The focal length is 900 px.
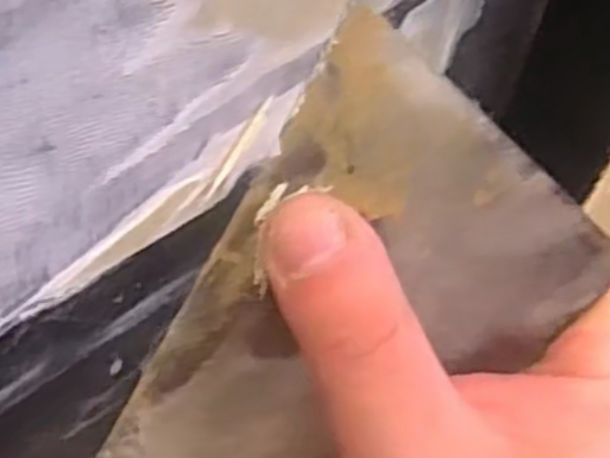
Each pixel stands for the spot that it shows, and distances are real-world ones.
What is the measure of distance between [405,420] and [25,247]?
7.6 cm

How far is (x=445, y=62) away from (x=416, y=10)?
0.022 m

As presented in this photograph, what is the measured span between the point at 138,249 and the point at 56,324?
0.069 ft

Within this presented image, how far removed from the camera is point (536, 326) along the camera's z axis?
0.193 metres

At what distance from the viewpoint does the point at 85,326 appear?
0.167m

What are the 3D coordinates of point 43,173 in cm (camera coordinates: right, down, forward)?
(-3.8, -0.8, 12.9)

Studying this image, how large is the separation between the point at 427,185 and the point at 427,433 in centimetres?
4.6

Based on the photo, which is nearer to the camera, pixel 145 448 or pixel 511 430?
pixel 511 430

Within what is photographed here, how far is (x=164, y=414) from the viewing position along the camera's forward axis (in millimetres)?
209

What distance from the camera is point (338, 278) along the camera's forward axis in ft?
0.554

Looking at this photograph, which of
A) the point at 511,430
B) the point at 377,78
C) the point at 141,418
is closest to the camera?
the point at 377,78

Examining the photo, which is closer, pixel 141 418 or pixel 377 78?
pixel 377 78

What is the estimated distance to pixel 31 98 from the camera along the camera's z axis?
118 mm

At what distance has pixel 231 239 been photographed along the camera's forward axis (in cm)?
17.9

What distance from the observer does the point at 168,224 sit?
0.161m

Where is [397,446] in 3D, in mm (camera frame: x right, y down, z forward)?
(17, 40, 168)

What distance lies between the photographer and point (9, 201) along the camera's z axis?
0.421 ft

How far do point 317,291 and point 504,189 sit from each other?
0.128ft

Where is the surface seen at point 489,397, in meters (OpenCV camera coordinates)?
(0.037, 0.034, 0.186)

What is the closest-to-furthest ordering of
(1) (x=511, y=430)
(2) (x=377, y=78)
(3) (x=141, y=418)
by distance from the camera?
(2) (x=377, y=78) < (1) (x=511, y=430) < (3) (x=141, y=418)

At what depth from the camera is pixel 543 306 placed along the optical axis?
0.624 feet
